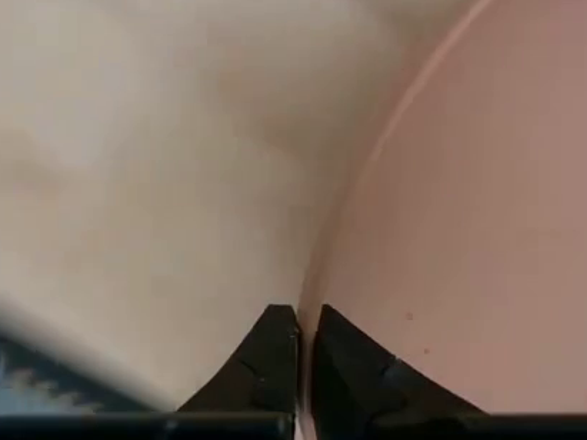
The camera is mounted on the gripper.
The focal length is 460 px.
If I'm looking through this camera, how far away is the spot at pixel (470, 112) (inches)? Return JSON.
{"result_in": 4.5}
Which would the camera see as farther away: the spot at pixel (249, 370) or the spot at pixel (472, 205)? Return JSON.
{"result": "spot at pixel (472, 205)"}
Distance of the spot at pixel (489, 236) from the lens (inches)? Return JSON.
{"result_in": 5.0}
the depth at the spot at pixel (533, 67) (inches)? Return JSON.
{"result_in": 4.6}
In terms of depth, which comes first from the camera: the spot at pixel (554, 366) or the spot at pixel (179, 12)? Return JSON.
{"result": "spot at pixel (179, 12)"}
